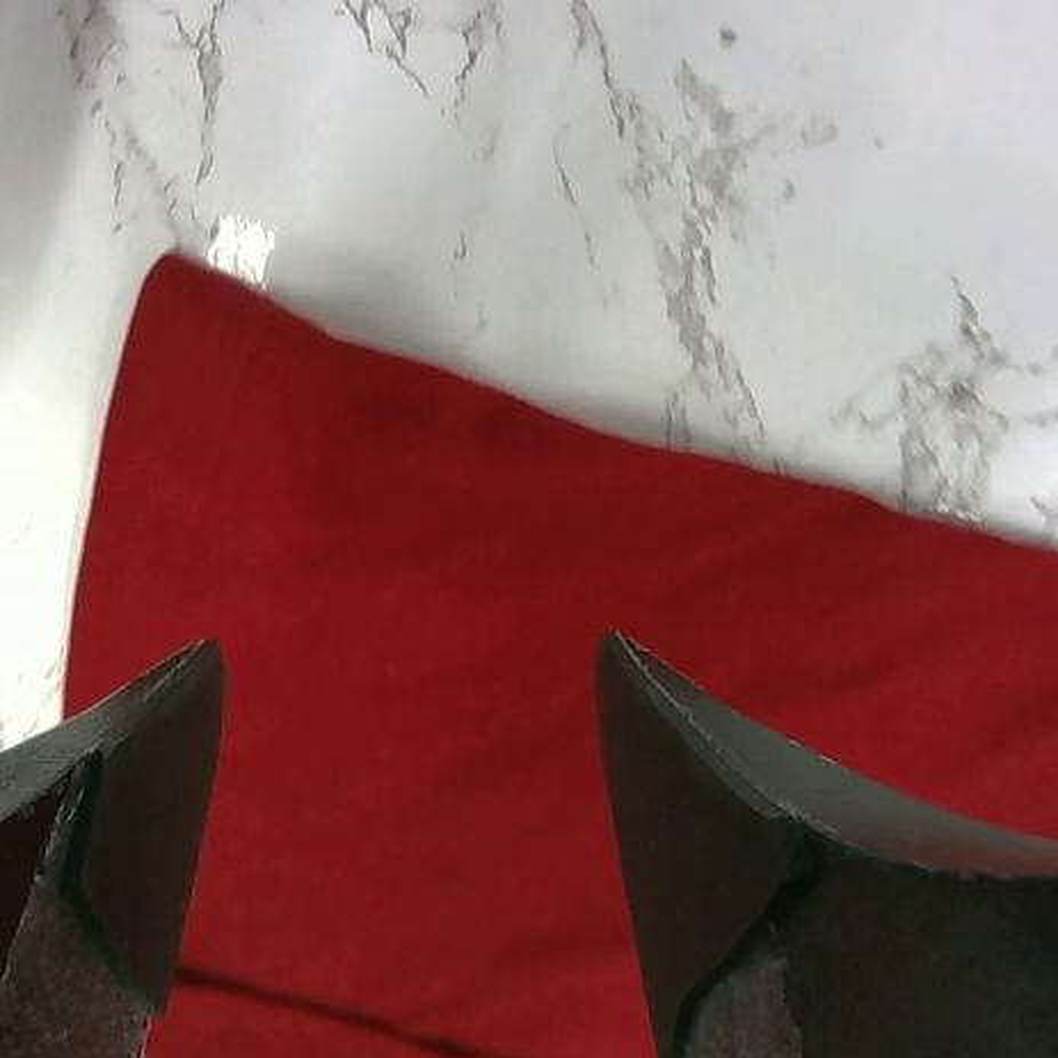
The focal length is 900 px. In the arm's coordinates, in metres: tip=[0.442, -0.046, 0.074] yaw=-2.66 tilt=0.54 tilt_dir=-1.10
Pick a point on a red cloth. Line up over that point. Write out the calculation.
Red cloth: at (410, 554)
Going straight down, the gripper lands at: (405, 549)
Offset right in the picture ≈ 0.001 m
Offset up in the picture ≈ 0.000 m
Picture right, in the arm's axes = (cos(yaw), sin(yaw)) = (cos(-2.66), sin(-2.66)) = (-0.886, -0.463)
Picture up, in the arm's axes = (-sin(yaw), cos(yaw)) = (0.463, -0.886)
Move = offset right · picture right + offset up · picture up = 0.001 · (-0.886, -0.463) + 0.000 · (0.463, -0.886) = (-0.001, 0.000) m
Target = tip + move = (0.442, -0.046) + (-0.001, 0.000) = (0.441, -0.046) m
Length of the move = √((-0.001)² + 0.000²) = 0.001 m
Lined up already (within 0.02 m)? 0.001 < 0.02, so yes
